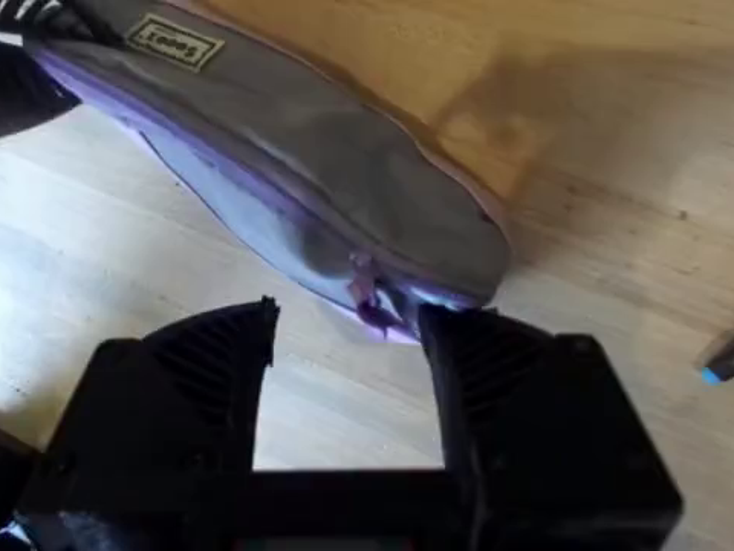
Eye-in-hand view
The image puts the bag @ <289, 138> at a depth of 21.6 centimetres.
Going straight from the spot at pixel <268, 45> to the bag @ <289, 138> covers 6.7 centimetres.
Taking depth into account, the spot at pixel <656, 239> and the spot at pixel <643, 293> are 2.4 centimetres apart.
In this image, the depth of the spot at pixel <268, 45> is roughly 25.4 centimetres.
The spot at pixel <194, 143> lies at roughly 18.7 centimetres from the camera.
